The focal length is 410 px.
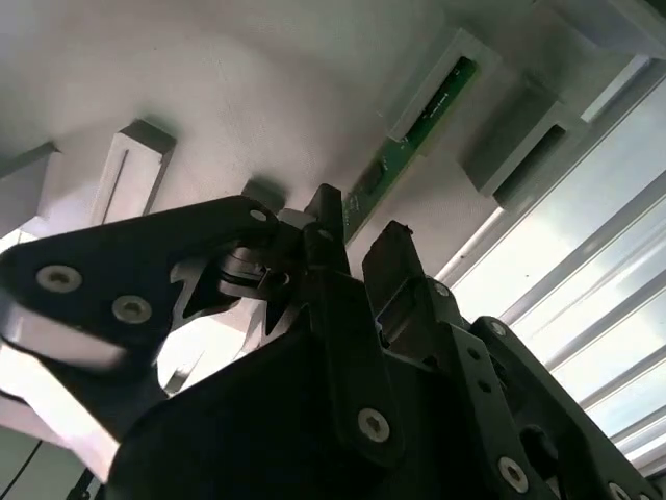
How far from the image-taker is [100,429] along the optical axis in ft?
0.203

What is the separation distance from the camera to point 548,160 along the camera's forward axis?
5.09 inches

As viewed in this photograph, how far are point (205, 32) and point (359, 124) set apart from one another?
59 mm

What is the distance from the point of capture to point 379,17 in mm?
129

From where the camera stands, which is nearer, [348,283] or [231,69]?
[348,283]

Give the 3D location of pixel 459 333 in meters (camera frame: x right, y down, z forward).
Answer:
(0.031, 0.021, 0.099)

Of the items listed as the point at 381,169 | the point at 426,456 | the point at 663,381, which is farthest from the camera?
the point at 663,381

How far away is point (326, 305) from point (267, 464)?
35 mm

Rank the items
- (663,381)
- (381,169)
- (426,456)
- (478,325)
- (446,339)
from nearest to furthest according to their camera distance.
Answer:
(426,456), (446,339), (478,325), (381,169), (663,381)

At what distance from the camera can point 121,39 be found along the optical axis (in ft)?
0.443

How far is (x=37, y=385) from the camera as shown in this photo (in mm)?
67

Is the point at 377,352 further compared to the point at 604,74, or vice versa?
the point at 604,74

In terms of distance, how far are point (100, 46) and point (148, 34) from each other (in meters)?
0.018

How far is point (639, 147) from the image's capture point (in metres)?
0.153

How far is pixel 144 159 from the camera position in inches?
5.80

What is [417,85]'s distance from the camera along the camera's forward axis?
0.417ft

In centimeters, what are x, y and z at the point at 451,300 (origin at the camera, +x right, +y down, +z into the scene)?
(3.6, 1.6, 12.3)

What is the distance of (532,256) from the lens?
0.181 meters

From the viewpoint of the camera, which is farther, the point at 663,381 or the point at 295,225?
the point at 663,381

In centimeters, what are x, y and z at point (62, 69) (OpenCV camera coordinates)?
(-9.3, -6.2, 14.1)

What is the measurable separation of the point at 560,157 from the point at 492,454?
9.8cm

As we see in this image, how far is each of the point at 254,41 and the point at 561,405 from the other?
13.7 centimetres

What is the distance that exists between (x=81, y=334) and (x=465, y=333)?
8.1cm
